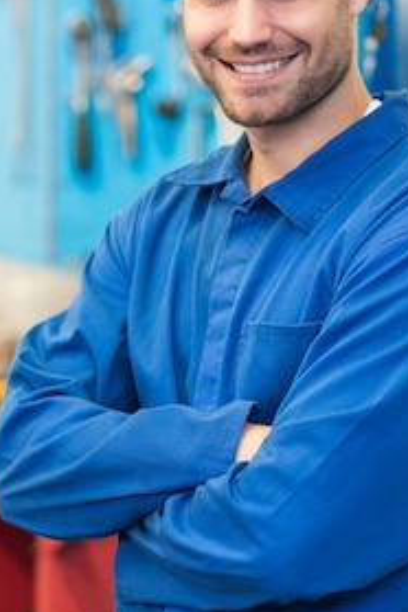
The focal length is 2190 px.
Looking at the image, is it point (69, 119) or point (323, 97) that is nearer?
point (323, 97)

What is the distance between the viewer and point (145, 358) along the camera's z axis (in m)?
2.17

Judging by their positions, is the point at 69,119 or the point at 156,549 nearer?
the point at 156,549

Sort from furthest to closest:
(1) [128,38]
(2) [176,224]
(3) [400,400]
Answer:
1. (1) [128,38]
2. (2) [176,224]
3. (3) [400,400]

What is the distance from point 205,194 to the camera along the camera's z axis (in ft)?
7.22

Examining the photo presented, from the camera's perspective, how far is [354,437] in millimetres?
1847

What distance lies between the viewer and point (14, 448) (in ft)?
7.15

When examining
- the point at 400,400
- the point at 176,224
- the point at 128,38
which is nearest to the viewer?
the point at 400,400

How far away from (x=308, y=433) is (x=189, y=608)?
23 cm

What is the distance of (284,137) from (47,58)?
197 centimetres

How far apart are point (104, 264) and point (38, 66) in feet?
6.03

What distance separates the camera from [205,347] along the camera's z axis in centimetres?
208

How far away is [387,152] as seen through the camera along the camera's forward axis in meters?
2.05

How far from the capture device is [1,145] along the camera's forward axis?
4198mm

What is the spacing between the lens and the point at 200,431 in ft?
6.58

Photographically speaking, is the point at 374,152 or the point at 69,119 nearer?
the point at 374,152

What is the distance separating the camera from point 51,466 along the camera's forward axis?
2.11 m

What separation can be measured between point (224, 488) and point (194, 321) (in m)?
0.25

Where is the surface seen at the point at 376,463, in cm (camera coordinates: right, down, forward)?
(15, 13, 185)

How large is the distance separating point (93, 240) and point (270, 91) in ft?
6.66

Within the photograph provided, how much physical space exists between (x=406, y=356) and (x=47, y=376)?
1.63 feet

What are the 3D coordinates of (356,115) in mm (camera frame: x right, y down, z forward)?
(145, -182, 2094)

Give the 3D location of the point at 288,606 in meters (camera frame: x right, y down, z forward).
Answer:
(0.08, 0.27, 1.94)
